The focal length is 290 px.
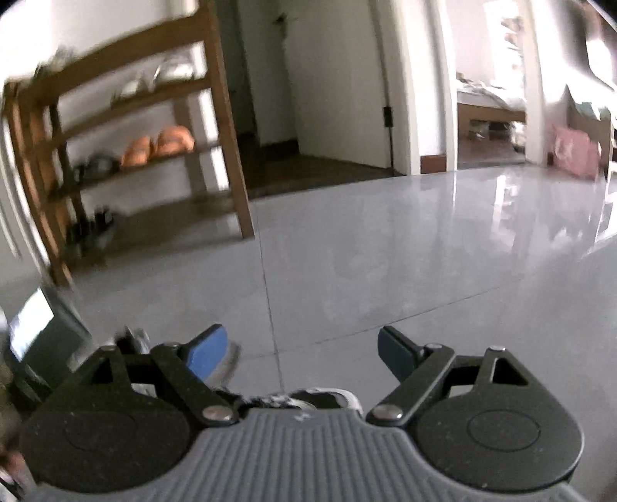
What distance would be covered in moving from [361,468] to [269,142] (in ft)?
8.19

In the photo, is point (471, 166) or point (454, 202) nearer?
point (454, 202)

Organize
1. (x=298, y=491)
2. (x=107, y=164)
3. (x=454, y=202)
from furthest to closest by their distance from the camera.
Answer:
1. (x=454, y=202)
2. (x=107, y=164)
3. (x=298, y=491)

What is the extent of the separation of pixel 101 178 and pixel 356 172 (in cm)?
114.6

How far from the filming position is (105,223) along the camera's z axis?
788 mm

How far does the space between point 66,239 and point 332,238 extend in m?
0.89

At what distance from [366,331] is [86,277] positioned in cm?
87.2

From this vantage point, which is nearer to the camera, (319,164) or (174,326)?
(174,326)

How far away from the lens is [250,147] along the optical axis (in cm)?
229.4

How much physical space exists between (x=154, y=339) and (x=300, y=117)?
72.18 inches

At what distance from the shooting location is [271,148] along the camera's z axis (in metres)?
2.21

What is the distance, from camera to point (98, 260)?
84.8cm

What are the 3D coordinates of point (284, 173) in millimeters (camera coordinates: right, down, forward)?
(-128, -506, 1578)

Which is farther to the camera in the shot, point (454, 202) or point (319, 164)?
point (319, 164)

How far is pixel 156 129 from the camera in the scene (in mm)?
954

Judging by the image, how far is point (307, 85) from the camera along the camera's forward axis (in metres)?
1.65

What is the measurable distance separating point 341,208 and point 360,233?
0.704 ft

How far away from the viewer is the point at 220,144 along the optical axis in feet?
2.37

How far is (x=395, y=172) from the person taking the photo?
1.34 meters

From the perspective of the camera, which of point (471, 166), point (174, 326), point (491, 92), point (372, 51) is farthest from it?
point (491, 92)

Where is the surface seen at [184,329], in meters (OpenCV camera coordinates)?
(-0.236, 0.126, 0.512)

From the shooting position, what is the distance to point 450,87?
3.427 feet

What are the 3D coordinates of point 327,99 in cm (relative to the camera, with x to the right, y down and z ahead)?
(12.5, -98.4, 154.8)
